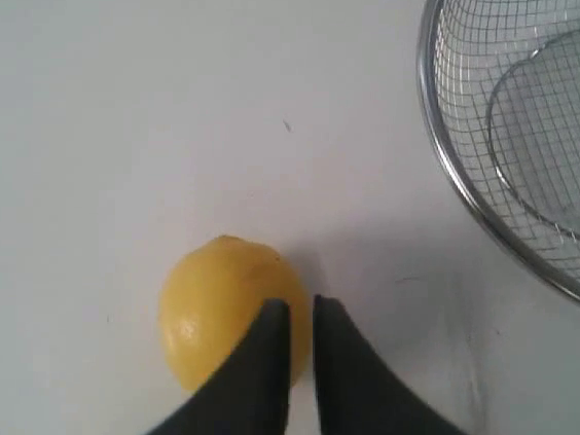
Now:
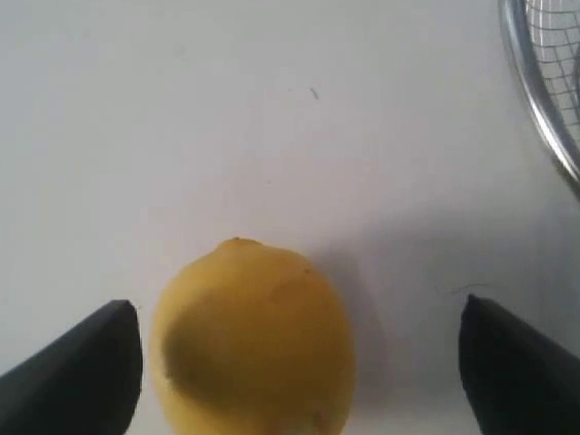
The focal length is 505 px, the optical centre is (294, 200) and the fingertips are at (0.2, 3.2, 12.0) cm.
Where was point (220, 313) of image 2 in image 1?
[209, 287]
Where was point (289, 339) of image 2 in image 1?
[259, 305]
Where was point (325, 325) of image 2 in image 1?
[288, 295]
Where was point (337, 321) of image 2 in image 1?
[297, 293]
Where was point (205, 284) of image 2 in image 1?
[198, 268]
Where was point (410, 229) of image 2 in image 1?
[360, 233]
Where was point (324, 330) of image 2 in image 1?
[286, 299]
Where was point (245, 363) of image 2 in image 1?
[226, 320]
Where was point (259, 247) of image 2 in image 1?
[241, 242]
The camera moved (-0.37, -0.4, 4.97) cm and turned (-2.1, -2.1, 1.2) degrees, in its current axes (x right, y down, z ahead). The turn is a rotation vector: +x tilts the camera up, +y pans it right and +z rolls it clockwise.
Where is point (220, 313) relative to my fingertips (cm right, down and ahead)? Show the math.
Same point in image 1: (209, 287)
Lens distortion: small
Without the rotation = (209, 287) rotated by (2.1, 2.1, -1.2) degrees = (230, 269)
Shift in y = 269 − 313 = -44 px
Pixels from centre = 269 − 200 = 69 px
Depth = (focal length × move down − pixels from centre × move ahead) / shift = (505 × (-0.4) − 69 × 4.97) / (-44) = (-202 − 342.93) / (-44) = -544.93 / (-44) = 12.4 cm
Right of the camera = (x − centre x) × depth / focal length = (220 − 294) × 12.4 / 505 = -1.8 cm
Down from the camera = (y − centre y) × depth / focal length = (313 − 200) × 12.4 / 505 = 2.8 cm
Offset = (right, down, depth) − fingertips = (-1.8, 2.8, 12.4) − (0.2, 3.2, 12.0) = (-2.0, -0.4, 0.4) cm
Between the fingers? maybe
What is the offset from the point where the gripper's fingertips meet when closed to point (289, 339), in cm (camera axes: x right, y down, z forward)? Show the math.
Same point in image 1: (259, 305)
Lens distortion: small
Without the rotation = (259, 305) rotated by (2.1, 2.1, -1.2) degrees = (280, 286)
Shift in y = 286 − 339 = -53 px
Pixels from centre = 286 − 200 = 86 px
Depth = (focal length × move down − pixels from centre × move ahead) / shift = (505 × (-0.4) − 86 × 4.97) / (-53) = (-202 − 427.42) / (-53) = -629.42 / (-53) = 11.9 cm
Right of the camera = (x − centre x) × depth / focal length = (289 − 294) × 11.9 / 505 = -0.1 cm
Down from the camera = (y − centre y) × depth / focal length = (339 − 200) × 11.9 / 505 = 3.3 cm
Offset = (right, down, depth) − fingertips = (-0.1, 3.3, 11.9) − (0.2, 3.2, 12.0) = (-0.3, 0.1, -0.1) cm
Between the fingers? yes
